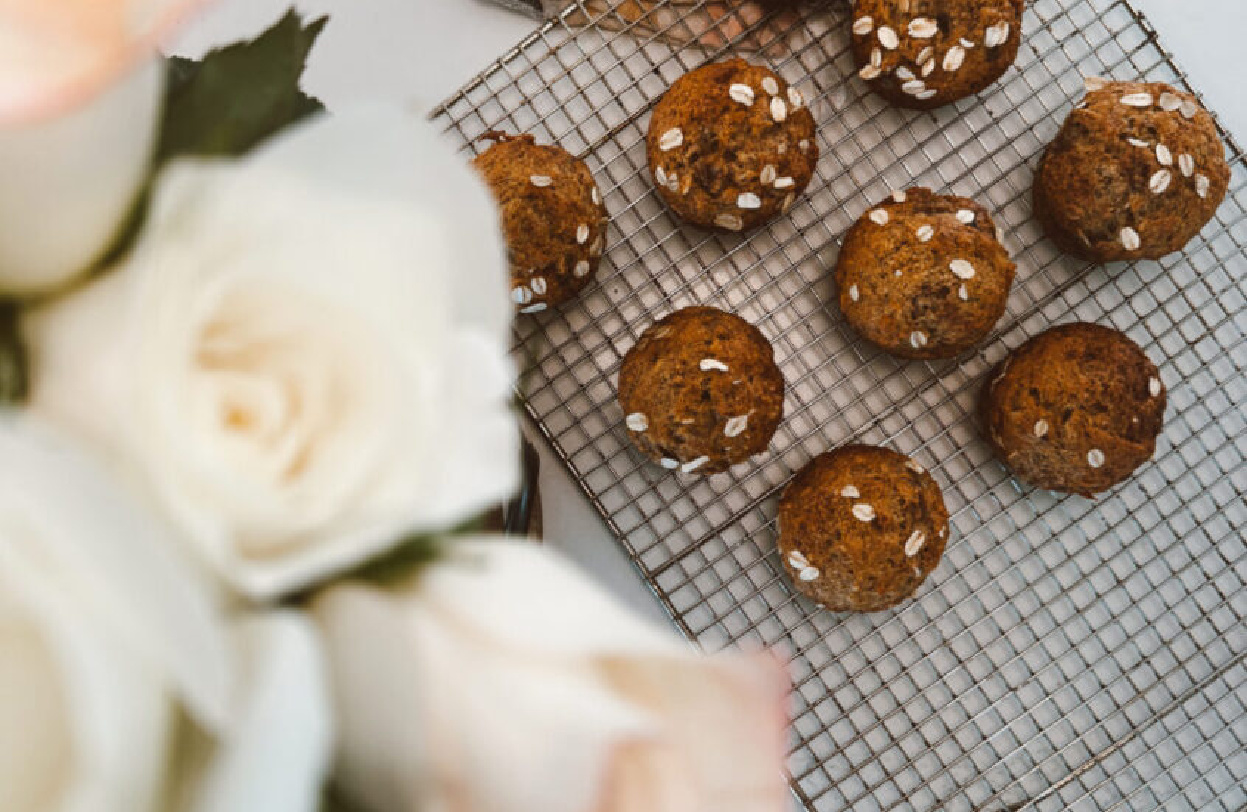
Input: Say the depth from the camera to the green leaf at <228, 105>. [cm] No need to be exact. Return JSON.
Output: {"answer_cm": 21}
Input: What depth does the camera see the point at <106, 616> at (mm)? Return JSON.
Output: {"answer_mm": 159}
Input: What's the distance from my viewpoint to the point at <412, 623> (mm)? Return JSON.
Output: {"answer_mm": 184}
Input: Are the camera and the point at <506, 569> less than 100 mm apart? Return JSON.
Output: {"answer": false}
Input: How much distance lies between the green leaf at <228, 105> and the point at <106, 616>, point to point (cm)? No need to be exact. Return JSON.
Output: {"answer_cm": 9}
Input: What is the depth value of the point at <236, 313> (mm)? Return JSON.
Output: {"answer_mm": 179}
